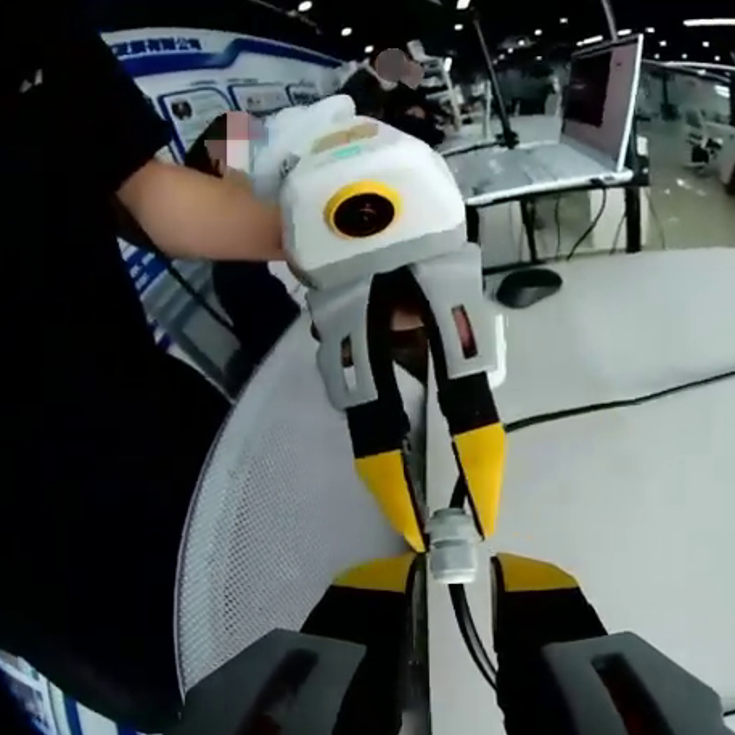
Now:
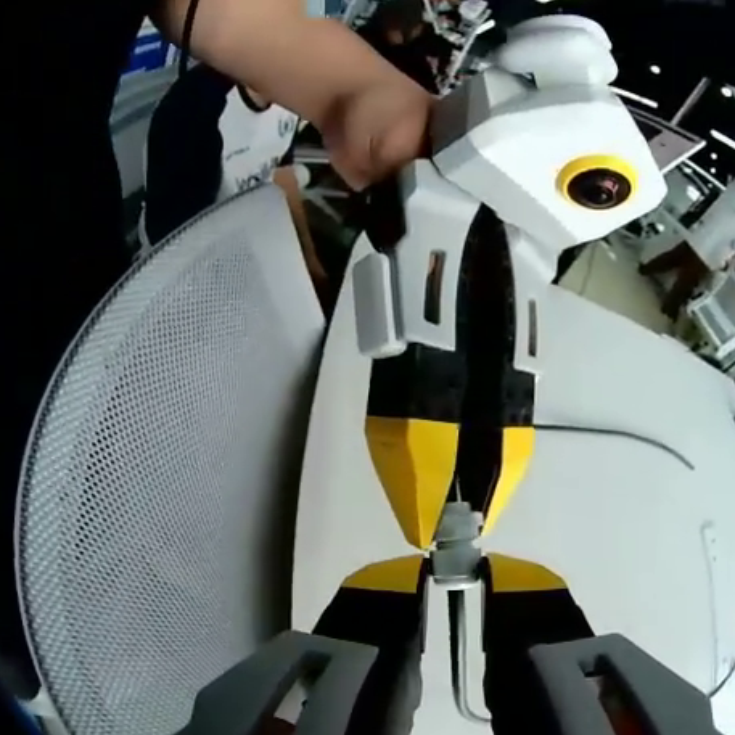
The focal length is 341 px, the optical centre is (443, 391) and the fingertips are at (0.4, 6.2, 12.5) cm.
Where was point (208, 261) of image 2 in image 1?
[286, 382]
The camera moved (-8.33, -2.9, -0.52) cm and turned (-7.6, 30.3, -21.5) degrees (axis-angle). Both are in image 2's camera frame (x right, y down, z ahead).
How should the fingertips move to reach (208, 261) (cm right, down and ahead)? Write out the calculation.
In image 1: (286, 382)
Lens distortion: too large to triangulate
Estimated depth ≈ 17.4 cm
Right of the camera ≈ -15.6 cm
Down from the camera ≈ -8.6 cm
From the fingertips = (right, down, depth) − fingertips = (-15.6, -8.6, 17.4) − (0.4, 6.2, 12.5) = (-16.0, -14.8, 4.9) cm
Between the fingers? no
